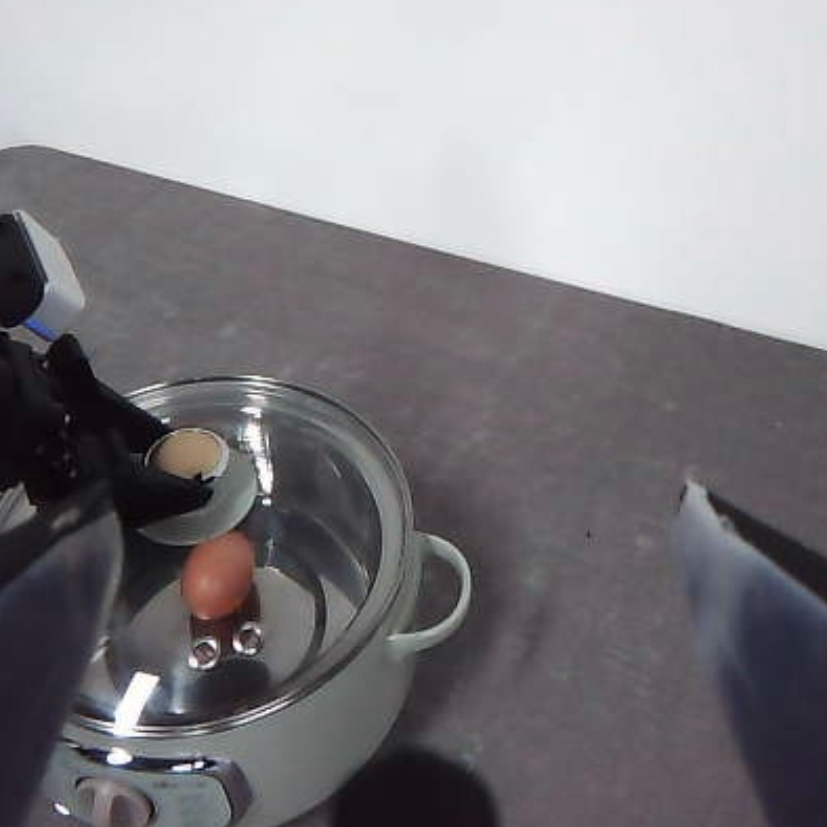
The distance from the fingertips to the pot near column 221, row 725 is 36.2 centimeters.
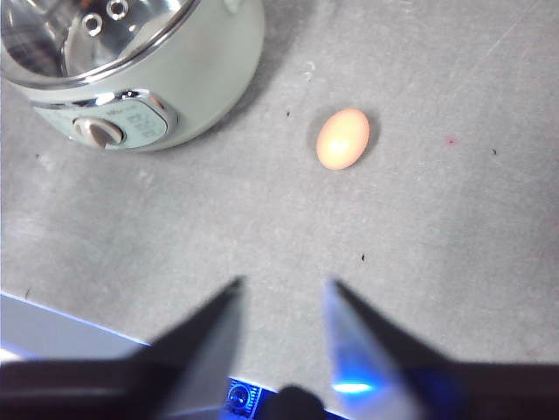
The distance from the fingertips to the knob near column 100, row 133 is 27.4 centimeters.
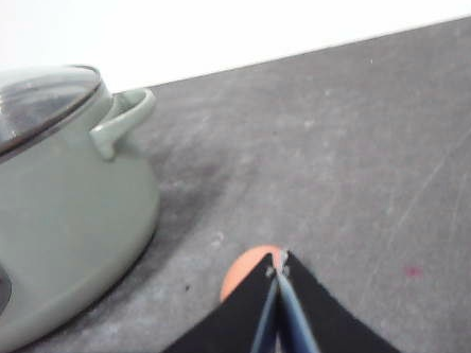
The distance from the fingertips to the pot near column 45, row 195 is 22.1 centimeters.
